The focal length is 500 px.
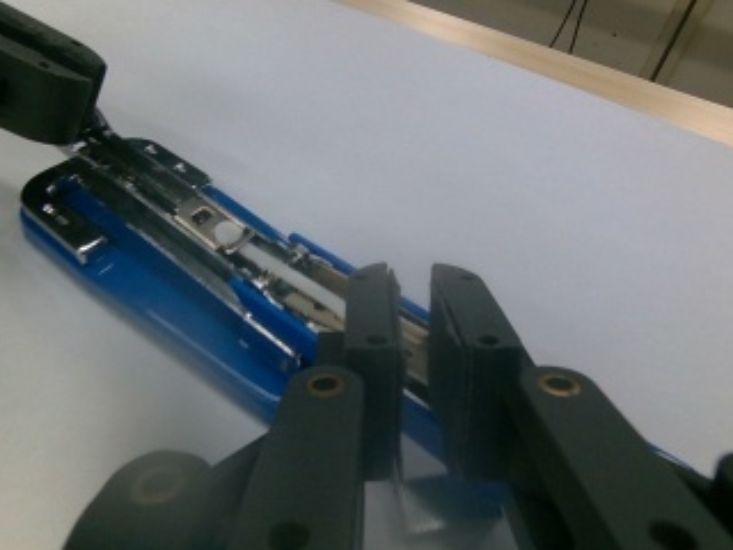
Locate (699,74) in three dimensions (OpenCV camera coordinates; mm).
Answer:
(801, -482, 1187)

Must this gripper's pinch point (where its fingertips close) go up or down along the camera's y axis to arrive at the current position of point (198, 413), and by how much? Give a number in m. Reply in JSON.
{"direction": "down", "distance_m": 0.032}

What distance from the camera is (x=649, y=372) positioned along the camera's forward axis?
159mm

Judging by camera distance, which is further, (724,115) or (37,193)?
(724,115)

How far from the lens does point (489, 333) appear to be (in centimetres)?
7.7

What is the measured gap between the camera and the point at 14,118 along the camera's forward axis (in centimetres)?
14.3

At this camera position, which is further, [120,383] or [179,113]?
[179,113]

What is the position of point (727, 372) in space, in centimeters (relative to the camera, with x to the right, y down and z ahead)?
(11.8, 3.2, 16.2)

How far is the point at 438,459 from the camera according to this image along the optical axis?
0.364 feet

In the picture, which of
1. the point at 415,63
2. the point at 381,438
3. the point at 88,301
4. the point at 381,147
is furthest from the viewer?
the point at 415,63

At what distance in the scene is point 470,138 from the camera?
0.24 metres

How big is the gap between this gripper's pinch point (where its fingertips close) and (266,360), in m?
0.05

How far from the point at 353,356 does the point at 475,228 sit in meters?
0.14

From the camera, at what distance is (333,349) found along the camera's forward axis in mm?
80

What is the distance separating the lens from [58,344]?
14.8cm

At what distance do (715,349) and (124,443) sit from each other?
0.19 meters

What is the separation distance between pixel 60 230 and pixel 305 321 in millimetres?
99

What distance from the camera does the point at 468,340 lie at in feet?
0.25

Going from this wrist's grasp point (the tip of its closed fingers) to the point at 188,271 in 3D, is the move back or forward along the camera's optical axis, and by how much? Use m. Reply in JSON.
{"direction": "forward", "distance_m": 0.032}

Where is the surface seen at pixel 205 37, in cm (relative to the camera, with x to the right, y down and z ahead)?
(-9.7, -14.3, 29.8)

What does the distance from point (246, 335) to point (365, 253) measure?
0.203 ft

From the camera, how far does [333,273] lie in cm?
13.1

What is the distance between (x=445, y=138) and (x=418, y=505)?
175 mm

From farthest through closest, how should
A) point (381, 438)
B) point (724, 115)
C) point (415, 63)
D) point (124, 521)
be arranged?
point (724, 115) > point (415, 63) > point (381, 438) > point (124, 521)

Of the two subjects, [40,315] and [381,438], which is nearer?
[381,438]

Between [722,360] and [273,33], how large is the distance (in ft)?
0.95

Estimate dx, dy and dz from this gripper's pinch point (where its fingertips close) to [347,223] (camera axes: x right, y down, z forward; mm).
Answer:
(-16, -27, 83)
